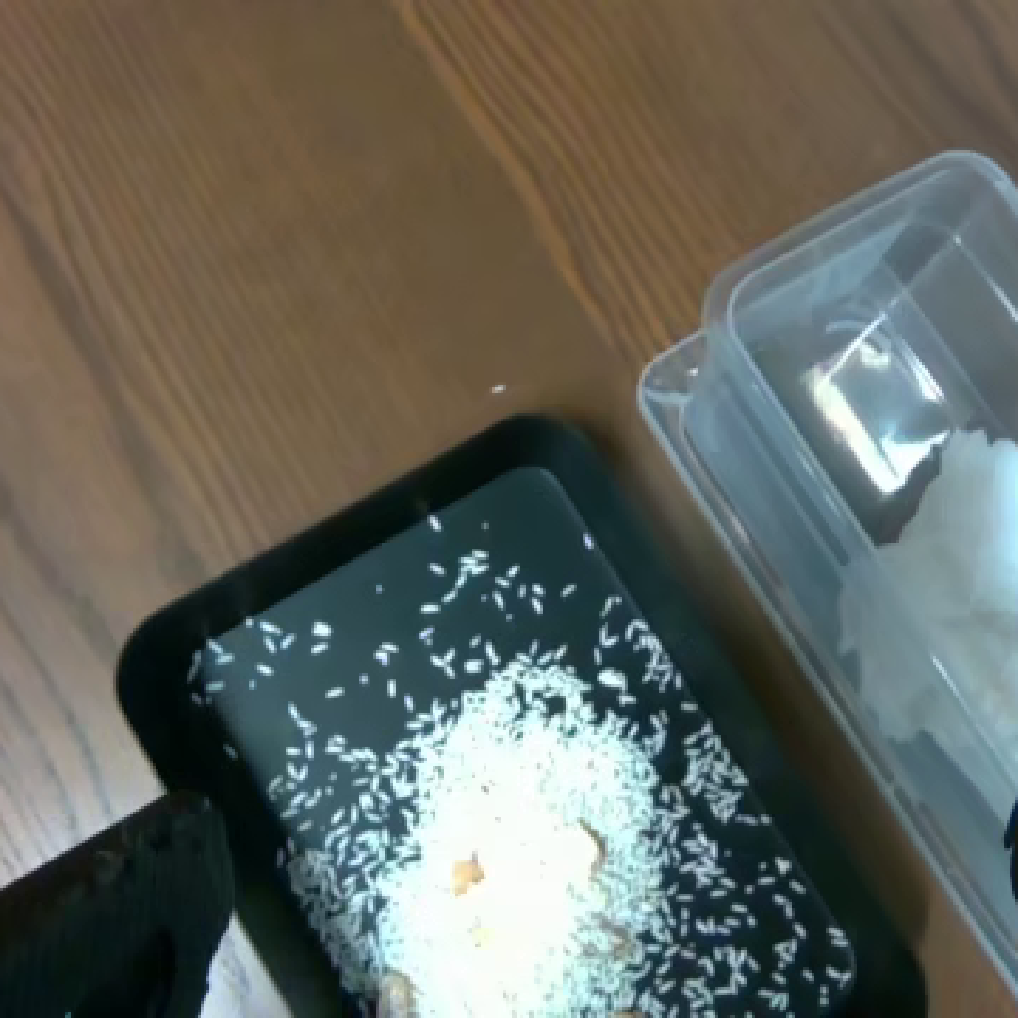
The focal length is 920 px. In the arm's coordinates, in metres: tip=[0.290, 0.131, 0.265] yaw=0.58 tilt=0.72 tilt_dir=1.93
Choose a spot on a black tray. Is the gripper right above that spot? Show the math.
Black tray: at (516, 496)
Spot straight below the gripper: (474, 759)
Error right in the image ≈ 0.013 m
Error up in the image ≈ 0.107 m
Image right, in the arm's axes = (cos(yaw), sin(yaw)) = (cos(0.58), sin(0.58)) = (0.836, 0.548)
Image up, in the arm's axes = (-sin(yaw), cos(yaw)) = (-0.548, 0.836)
Move = error right * image right + error up * image up = 0.013 * (0.836, 0.548) + 0.107 * (-0.548, 0.836) = (-0.048, 0.097) m
New position = tip + move = (0.290, 0.131) + (-0.048, 0.097) = (0.242, 0.228) m
Distance to move = sqrt((-0.048)^2 + 0.097^2) = 0.108 m
Lined up (within 0.02 m)? 0.108 >= 0.02, so no
